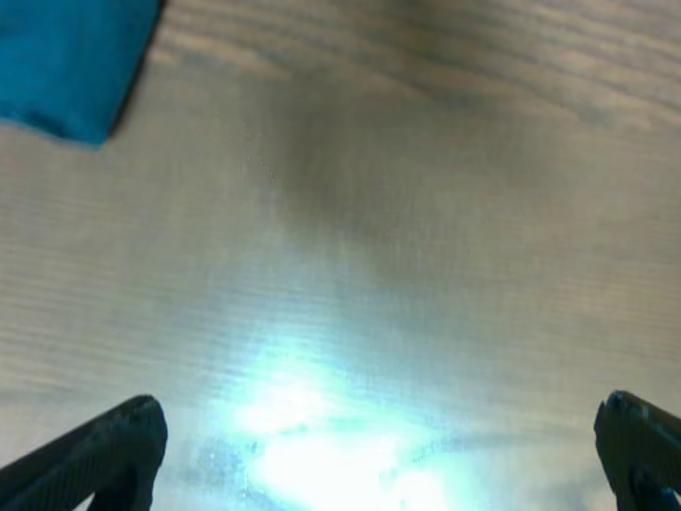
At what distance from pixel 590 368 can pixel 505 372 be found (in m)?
0.051

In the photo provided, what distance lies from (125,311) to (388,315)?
0.461ft

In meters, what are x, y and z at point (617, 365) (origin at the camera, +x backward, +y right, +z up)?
(-0.253, 0.162, -0.064)

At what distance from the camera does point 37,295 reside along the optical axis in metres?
0.256

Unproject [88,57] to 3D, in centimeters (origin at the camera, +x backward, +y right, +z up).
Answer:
(-21.8, -11.3, 9.0)

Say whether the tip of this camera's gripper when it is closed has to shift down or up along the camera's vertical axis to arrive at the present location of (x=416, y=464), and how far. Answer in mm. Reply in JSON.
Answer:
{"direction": "down", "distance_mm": 85}

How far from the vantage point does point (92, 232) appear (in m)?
0.255

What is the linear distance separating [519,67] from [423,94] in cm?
5.7

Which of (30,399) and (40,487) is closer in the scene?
(40,487)

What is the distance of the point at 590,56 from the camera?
0.247 m

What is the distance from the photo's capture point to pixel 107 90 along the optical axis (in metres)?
0.229

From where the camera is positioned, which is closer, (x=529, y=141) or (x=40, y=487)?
(x=40, y=487)

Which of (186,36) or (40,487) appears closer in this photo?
(40,487)

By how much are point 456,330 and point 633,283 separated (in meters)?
0.108

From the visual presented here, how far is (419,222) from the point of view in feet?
0.827

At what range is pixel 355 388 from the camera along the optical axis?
25.6cm

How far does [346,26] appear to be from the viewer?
24.9 cm

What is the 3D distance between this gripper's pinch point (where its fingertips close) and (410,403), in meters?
0.171

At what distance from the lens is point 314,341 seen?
10.05 inches

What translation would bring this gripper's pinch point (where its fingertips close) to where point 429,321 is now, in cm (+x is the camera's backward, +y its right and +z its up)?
(-15.9, 4.2, -0.3)

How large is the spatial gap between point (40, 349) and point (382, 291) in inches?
7.25

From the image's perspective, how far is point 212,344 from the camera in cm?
25.6

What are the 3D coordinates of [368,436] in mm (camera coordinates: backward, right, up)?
(-257, 16, -101)

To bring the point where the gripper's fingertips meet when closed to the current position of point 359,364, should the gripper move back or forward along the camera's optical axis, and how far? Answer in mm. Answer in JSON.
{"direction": "forward", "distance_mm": 160}

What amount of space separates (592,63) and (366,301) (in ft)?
0.608
